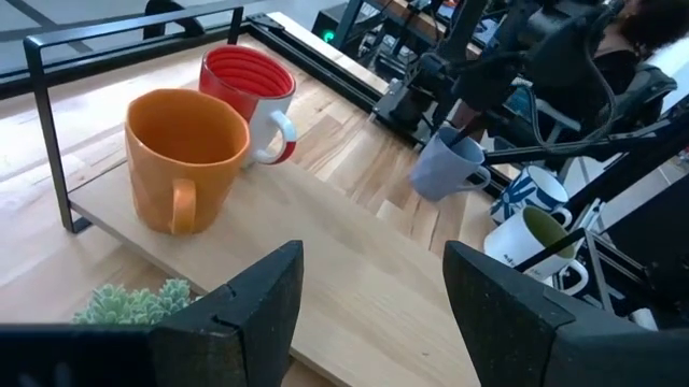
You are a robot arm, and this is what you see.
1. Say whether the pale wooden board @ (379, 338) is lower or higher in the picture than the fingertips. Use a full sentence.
In the picture, the pale wooden board @ (379, 338) appears lower than the fingertips.
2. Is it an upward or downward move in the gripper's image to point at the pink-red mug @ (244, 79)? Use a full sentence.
In the gripper's camera frame, the direction toward the pink-red mug @ (244, 79) is up.
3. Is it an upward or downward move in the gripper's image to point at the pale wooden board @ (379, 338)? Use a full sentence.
In the gripper's camera frame, the direction toward the pale wooden board @ (379, 338) is down.
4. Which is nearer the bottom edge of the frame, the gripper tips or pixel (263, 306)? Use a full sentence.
Pixel (263, 306) is closer to the bottom edge than the gripper tips.
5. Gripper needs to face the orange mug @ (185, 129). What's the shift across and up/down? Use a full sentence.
Centering the claw on the orange mug @ (185, 129) means moving it 14.7 cm left and 0.9 cm up.
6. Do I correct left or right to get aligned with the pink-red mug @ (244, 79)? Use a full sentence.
In this image, the pink-red mug @ (244, 79) sits on the gripper's left.
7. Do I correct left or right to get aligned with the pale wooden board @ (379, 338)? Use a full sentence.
In the photo, the pale wooden board @ (379, 338) is found to the right of the gripper.
